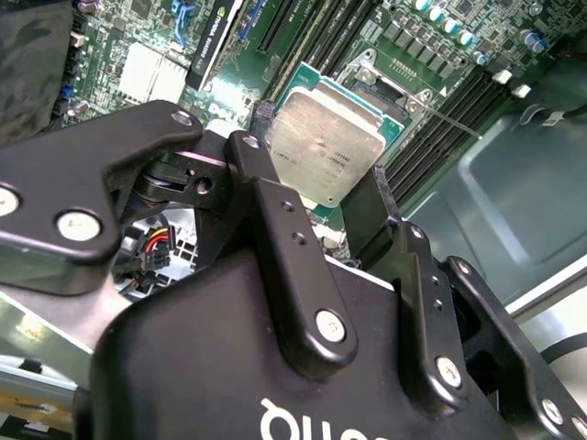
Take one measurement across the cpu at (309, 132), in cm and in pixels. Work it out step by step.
True span ≈ 4.3 cm
Opposite edges: (278, 112), (367, 169)
Apparent span = √((367 − 278)² + (169 − 112)²) = 106 px
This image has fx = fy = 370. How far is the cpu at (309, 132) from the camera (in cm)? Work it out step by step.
Depth = focal length × true span ÷ apparent span = 370 × 4.3 ÷ 106 = 15.0 cm
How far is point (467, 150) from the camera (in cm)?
30.9
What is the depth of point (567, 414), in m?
0.087
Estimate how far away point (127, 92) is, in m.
0.280
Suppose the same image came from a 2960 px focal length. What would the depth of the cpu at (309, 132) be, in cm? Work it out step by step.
Depth = focal length × true span ÷ apparent span = 2960 × 4.3 ÷ 106 = 120.1 cm
